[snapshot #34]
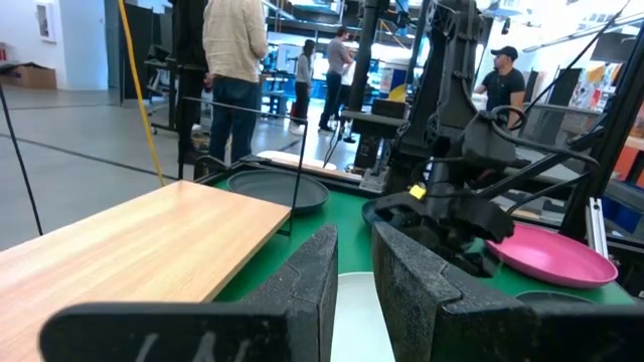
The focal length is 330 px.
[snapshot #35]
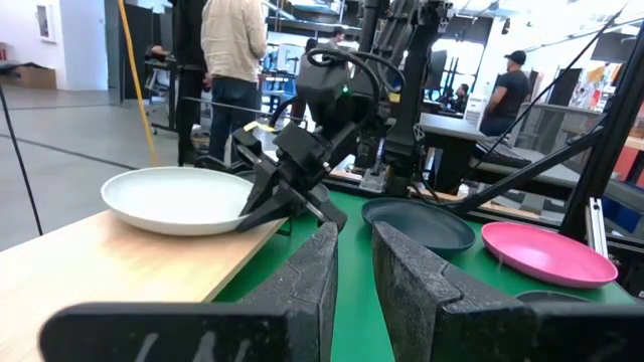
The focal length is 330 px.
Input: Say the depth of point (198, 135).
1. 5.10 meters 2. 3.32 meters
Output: 2
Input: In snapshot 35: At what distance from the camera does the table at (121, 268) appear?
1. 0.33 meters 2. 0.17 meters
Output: 1
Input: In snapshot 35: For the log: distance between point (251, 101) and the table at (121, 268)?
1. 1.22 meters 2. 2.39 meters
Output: 2
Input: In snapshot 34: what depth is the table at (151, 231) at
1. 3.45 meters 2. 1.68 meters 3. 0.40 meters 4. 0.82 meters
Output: 3
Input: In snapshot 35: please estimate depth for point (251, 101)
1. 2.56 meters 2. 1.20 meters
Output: 1
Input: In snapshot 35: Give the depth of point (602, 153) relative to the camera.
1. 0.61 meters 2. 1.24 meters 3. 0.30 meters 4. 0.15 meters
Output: 1
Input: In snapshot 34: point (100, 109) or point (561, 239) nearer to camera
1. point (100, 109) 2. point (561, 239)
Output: 2
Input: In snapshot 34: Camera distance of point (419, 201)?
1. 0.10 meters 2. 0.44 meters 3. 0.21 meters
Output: 2
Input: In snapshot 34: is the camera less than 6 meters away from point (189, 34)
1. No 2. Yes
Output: 2
